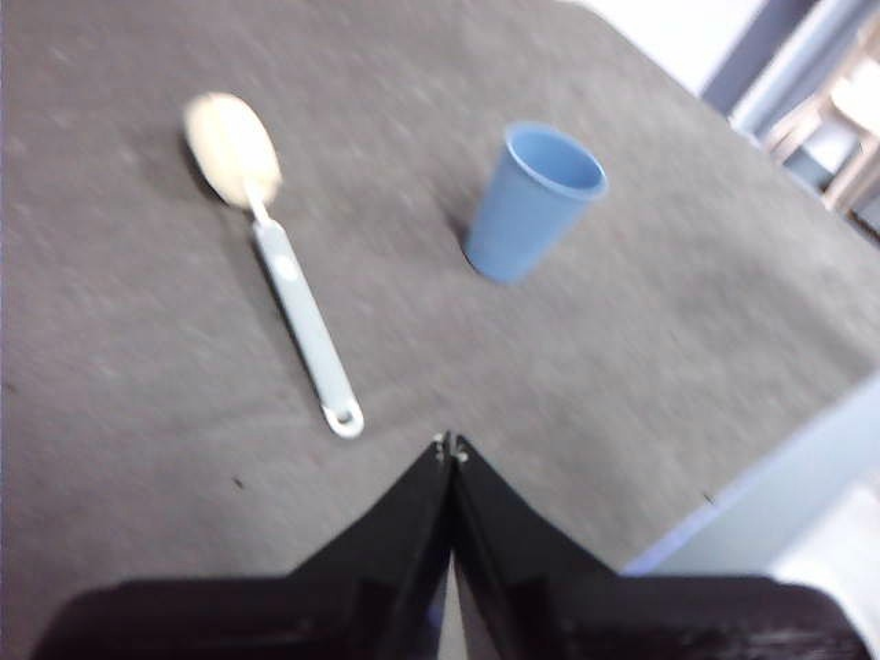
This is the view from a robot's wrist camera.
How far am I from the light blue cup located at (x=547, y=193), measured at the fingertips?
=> 34.6 cm
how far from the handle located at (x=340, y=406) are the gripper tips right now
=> 24.3 cm
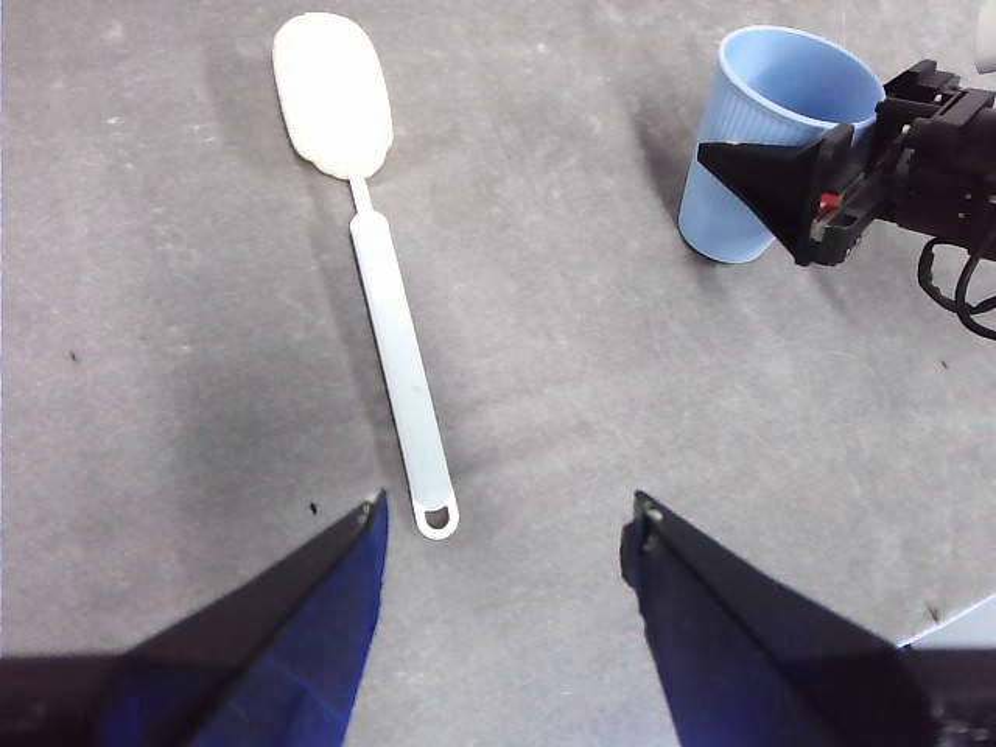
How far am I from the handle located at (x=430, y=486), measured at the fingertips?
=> 19.1 cm
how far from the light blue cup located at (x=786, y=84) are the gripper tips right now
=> 35.3 cm
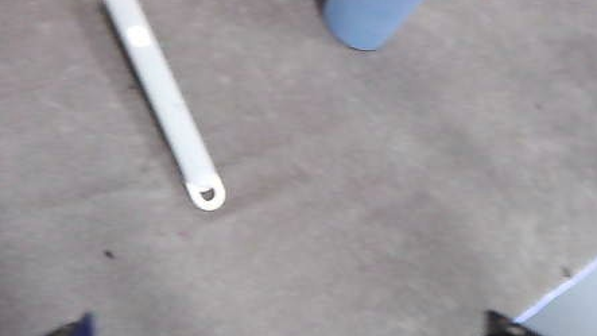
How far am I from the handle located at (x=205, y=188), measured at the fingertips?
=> 24.1 cm
